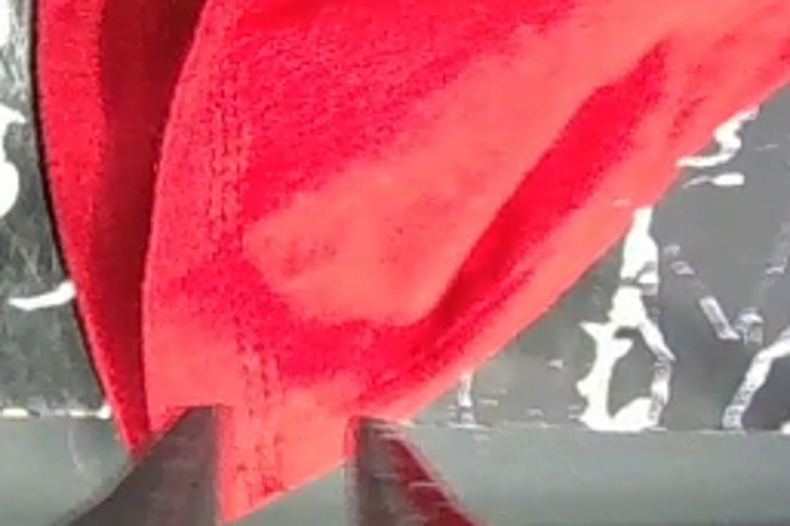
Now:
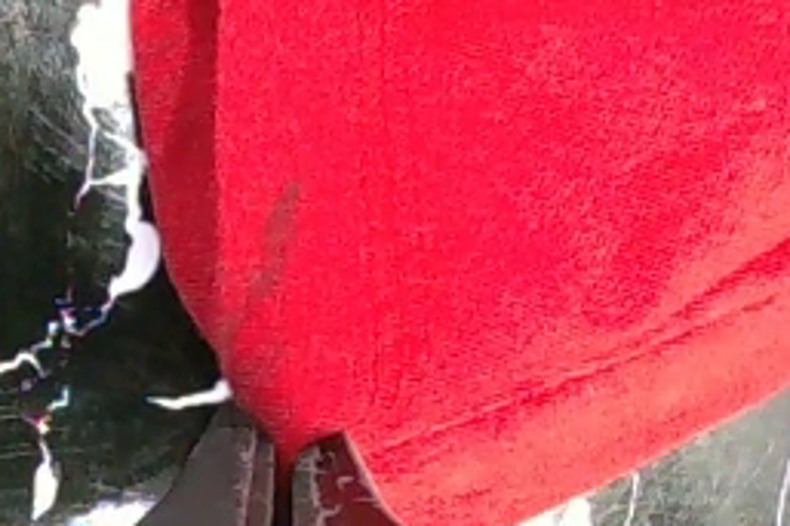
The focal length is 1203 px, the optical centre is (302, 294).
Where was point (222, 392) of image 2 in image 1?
[64, 295]
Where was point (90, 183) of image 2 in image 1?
out of view
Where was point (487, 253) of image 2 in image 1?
[262, 183]
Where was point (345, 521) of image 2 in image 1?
on the gripper
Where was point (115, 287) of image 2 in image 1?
out of view
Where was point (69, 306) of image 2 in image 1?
out of view
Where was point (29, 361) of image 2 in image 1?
out of view
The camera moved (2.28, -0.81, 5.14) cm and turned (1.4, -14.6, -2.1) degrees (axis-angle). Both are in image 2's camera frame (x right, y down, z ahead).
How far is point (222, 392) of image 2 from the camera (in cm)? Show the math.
In image 1: (64, 295)
Lens distortion: small
With the camera's turn undone = (64, 295) rotated by (-1.4, 14.6, 2.1) degrees = (373, 321)
Shift in x = 373 − 222 = 151 px
Pixels from centre = 373 − 302 = 71 px
Depth = (focal length × move right − pixels from centre × move ahead) ÷ shift = (1203 × 2.28 − 71 × 5.14) ÷ 151 = (2742.84 − 364.94) ÷ 151 = 2377.9 ÷ 151 = 15.7 cm
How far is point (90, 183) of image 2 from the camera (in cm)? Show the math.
In image 1: out of view, so can't triangulate
Depth ≈ 14.4 cm
